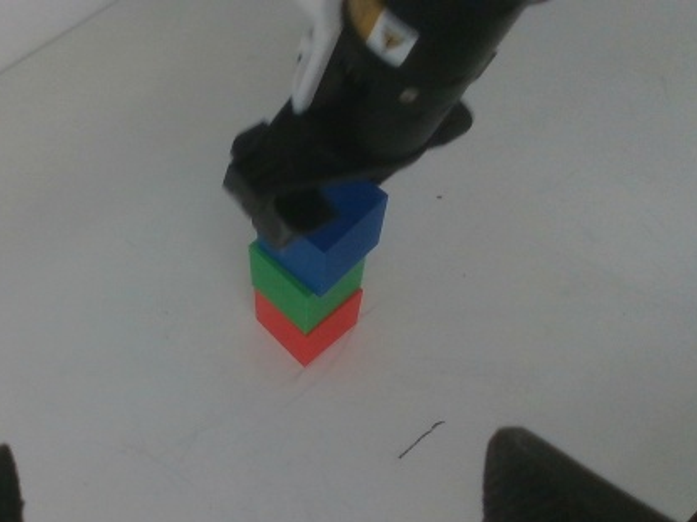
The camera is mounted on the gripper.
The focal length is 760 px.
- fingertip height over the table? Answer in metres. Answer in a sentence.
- I'd estimate 0.358 metres.
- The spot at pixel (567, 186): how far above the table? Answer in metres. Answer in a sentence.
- It's 0.000 metres up.
